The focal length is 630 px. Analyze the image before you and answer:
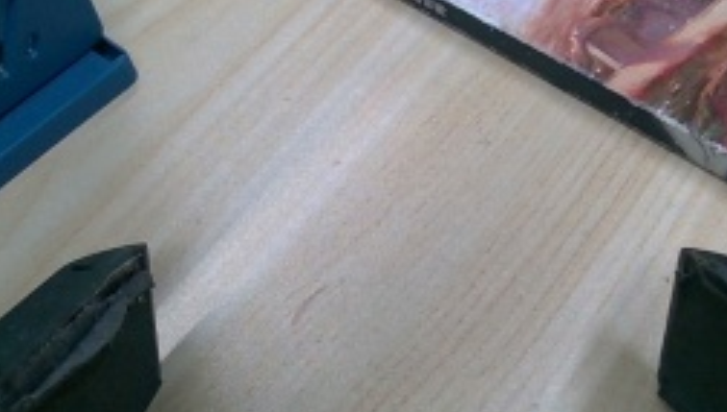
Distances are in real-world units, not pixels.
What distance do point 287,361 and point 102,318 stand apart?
3.5 centimetres

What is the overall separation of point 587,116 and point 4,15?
0.359ft

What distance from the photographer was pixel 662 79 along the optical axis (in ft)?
0.406

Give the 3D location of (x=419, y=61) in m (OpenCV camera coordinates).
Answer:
(0.012, -0.030, 0.135)

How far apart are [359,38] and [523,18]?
0.035 m

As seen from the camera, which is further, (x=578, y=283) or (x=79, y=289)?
(x=578, y=283)

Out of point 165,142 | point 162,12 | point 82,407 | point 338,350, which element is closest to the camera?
point 82,407

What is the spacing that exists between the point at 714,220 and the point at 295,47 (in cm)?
8.9

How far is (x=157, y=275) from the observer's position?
0.353 feet

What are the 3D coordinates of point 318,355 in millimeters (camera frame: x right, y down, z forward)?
(-7, 24, 99)

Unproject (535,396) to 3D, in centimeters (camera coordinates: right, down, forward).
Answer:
(2.7, 3.0, 9.6)

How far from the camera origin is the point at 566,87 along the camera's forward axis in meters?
0.130

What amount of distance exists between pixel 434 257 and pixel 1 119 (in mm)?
85

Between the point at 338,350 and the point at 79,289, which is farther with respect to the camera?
the point at 338,350

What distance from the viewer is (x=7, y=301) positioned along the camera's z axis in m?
0.105

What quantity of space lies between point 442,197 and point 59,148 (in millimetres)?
75

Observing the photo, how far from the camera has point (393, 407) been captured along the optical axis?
95 millimetres

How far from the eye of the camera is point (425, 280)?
0.350 ft

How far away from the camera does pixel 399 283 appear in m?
0.107

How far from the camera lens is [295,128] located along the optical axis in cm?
12.5

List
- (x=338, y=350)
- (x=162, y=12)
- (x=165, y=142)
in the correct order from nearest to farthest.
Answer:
(x=338, y=350) < (x=165, y=142) < (x=162, y=12)

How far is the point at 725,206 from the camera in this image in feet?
0.379

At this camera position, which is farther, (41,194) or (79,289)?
(41,194)
